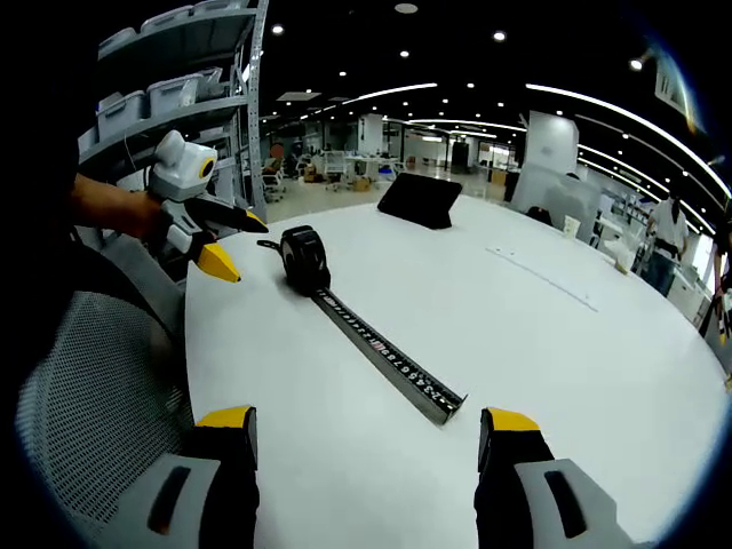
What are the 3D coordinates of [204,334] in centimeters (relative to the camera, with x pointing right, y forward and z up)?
(-21.5, 25.8, -5.7)

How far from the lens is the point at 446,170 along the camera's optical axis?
4.666 m

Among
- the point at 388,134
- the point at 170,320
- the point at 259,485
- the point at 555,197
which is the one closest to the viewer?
the point at 259,485

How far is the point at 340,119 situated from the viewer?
482.1 cm

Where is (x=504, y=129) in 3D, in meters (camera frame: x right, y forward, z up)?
(3.095, 3.990, 3.676)

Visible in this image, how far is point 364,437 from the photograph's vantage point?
16.9 centimetres

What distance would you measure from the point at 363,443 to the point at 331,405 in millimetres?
45

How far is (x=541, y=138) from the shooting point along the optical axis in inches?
118.93

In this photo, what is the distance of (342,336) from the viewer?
0.872 feet

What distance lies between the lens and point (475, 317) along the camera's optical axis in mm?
291

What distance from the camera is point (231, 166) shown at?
3.235ft

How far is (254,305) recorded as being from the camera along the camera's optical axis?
0.308 m

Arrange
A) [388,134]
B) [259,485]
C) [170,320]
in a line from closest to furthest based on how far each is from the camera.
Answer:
[259,485], [170,320], [388,134]

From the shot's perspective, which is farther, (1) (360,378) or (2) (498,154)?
(2) (498,154)

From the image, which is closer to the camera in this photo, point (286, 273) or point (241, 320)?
point (241, 320)

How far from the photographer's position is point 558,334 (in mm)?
258

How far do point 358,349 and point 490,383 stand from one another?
0.142 m

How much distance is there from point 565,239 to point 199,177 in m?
0.918

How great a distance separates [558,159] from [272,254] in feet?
15.929

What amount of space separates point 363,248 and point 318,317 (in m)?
0.200

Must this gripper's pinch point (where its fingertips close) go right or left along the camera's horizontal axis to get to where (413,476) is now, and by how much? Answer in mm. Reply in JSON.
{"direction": "right", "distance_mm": 29}

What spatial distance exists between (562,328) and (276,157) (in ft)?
18.884

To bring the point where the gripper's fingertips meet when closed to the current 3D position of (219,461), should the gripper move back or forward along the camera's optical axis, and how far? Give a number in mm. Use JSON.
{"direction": "back", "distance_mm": 67}

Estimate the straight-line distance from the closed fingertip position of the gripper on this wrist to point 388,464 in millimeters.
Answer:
75

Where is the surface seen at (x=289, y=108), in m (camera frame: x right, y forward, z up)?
(-1.939, 4.435, 4.446)

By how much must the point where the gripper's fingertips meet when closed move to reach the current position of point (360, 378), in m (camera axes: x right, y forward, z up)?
(-0.012, 0.095, -0.022)

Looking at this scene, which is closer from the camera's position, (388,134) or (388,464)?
(388,464)
